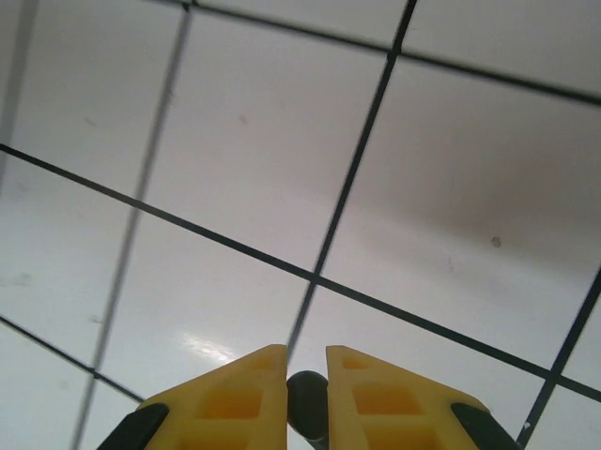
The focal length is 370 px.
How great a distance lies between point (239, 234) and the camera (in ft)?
0.572

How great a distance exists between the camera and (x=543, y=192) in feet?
0.450

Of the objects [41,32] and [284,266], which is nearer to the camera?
[284,266]

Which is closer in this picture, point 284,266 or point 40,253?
point 284,266

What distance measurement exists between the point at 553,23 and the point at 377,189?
86 mm

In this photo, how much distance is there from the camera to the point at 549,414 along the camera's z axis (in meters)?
0.142

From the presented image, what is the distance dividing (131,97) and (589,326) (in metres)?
0.224

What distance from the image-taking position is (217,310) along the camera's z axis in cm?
18.0

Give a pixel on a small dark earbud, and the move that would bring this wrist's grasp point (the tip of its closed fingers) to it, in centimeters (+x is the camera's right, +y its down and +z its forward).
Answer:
(305,404), offset (-0.1, 1.1, 0.1)

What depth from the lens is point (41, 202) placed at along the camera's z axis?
0.684 feet

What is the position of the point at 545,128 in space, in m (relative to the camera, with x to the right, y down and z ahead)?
(0.090, -0.037, 0.136)

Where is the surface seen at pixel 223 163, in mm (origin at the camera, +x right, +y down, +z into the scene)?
(-36, -31, 174)

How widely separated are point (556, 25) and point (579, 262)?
0.284 feet

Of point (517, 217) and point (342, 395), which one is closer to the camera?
point (342, 395)

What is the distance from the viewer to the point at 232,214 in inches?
6.88

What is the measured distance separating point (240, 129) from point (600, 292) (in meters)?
0.158

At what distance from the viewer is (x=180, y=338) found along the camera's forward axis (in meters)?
0.188

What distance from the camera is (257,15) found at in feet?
0.539
